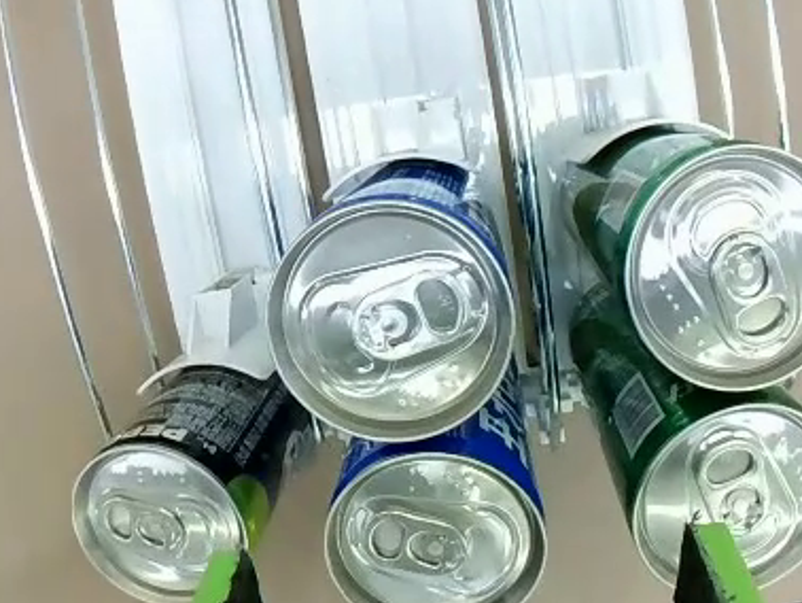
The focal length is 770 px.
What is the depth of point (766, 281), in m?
0.14
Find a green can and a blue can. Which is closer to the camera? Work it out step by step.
Green can: pixel (720, 238), depth ≈ 14.4 cm
Blue can: pixel (438, 548), depth ≈ 17.2 cm
Comparison: 14.4 < 17.2
Closer to the camera: green can
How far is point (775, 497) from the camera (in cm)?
16.1
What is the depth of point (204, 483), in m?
0.19
